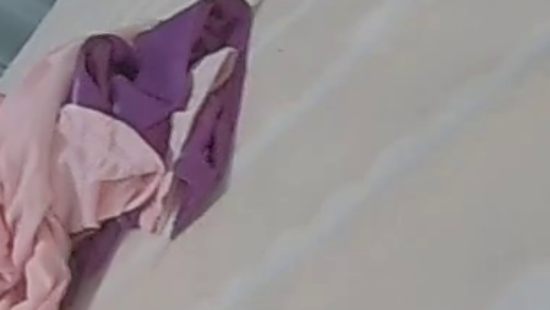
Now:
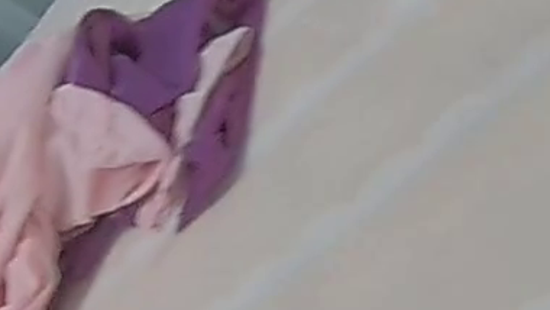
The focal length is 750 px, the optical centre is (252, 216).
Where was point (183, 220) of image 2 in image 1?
[176, 227]
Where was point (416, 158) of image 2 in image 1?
[360, 189]
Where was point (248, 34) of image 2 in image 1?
[233, 53]
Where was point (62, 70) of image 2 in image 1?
[67, 90]
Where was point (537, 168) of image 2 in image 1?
[449, 209]
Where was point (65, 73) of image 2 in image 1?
[70, 93]
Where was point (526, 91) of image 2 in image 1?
[447, 137]
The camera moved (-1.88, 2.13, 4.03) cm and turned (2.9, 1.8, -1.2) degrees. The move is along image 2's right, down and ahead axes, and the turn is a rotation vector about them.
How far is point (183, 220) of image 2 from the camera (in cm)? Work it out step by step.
Match in image 1: (176, 227)
Lens distortion: small
With the camera's turn undone = (176, 227) rotated by (-2.9, -1.8, 1.2) degrees = (151, 263)
Parallax in y = 263 − 220 = 43 px
Pixels from centre = 263 − 216 = 47 px
Depth = (focal length × move down − pixels from centre × move ahead) / parallax = (750 × 2.13 − 47 × 4.03) / 43 = (1597.5 − 189.41) / 43 = 1408.09 / 43 = 32.7 cm
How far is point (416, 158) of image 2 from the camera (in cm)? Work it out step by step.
Match in image 1: (360, 189)
Lens distortion: small
With the camera's turn undone = (360, 189) rotated by (-2.9, -1.8, 1.2) degrees = (336, 229)
Parallax in x = 336 − 416 = -80 px
Pixels from centre = 336 − 252 = 84 px
Depth = (focal length × move right − pixels from centre × move ahead) / parallax = (750 × (-1.88) − 84 × 4.03) / (-80) = (-1410 − 338.52) / (-80) = -1748.52 / (-80) = 21.9 cm
